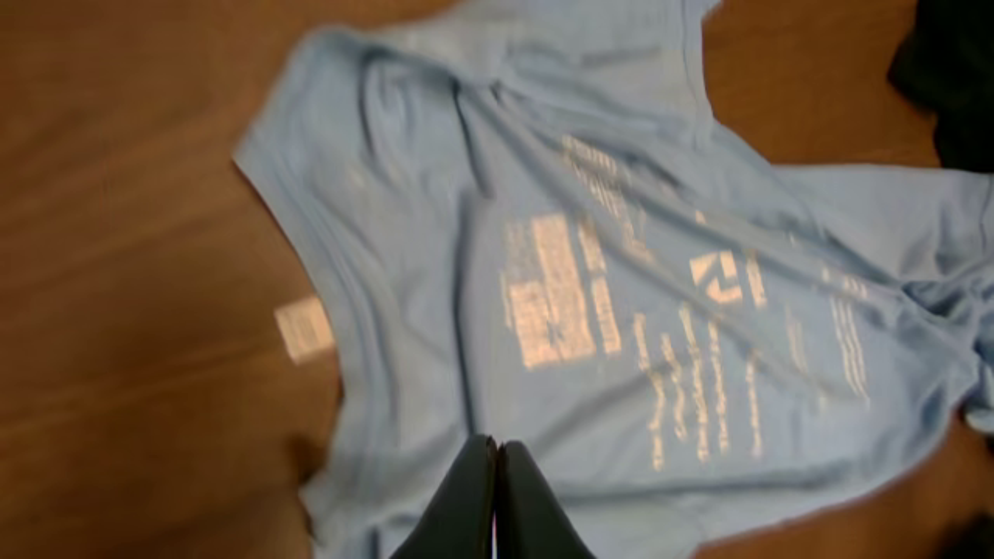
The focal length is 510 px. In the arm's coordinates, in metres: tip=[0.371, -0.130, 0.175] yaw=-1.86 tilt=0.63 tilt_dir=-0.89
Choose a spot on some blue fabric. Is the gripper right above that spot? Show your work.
Blue fabric: at (632, 300)
Spot straight below the gripper: (362, 361)
Error right in the picture ≈ 0.172 m
Error up in the picture ≈ 0.035 m
Picture right, in the arm's axes = (cos(yaw), sin(yaw)) = (cos(-1.86), sin(-1.86)) = (-0.285, -0.958)
Picture up, in the arm's axes = (-sin(yaw), cos(yaw)) = (0.958, -0.285)
Move = error right × picture right + error up × picture up = 0.172 × (-0.285, -0.958) + 0.035 × (0.958, -0.285) = (-0.015, -0.175) m
New position = tip + move = (0.371, -0.130) + (-0.015, -0.175) = (0.356, -0.305) m
Length of the move = √((-0.015)² + (-0.175)²) = 0.176 m
Lined up (within 0.02 m)? 0.176 ≥ 0.02, so no
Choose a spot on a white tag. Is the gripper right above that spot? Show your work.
White tag: at (302, 319)
Spot straight below the gripper: (362, 361)
Error right in the picture ≈ -0.030 m
Error up in the picture ≈ 0.022 m
Picture right, in the arm's axes = (cos(yaw), sin(yaw)) = (cos(-1.86), sin(-1.86)) = (-0.285, -0.958)
Picture up, in the arm's axes = (-sin(yaw), cos(yaw)) = (0.958, -0.285)
Move = error right × picture right + error up × picture up = -0.030 × (-0.285, -0.958) + 0.022 × (0.958, -0.285) = (0.030, 0.022) m
New position = tip + move = (0.371, -0.130) + (0.030, 0.022) = (0.401, -0.108) m
Length of the move = √(0.030² + 0.022²) = 0.037 m
Lined up (within 0.02 m)? 0.037 ≥ 0.02, so no
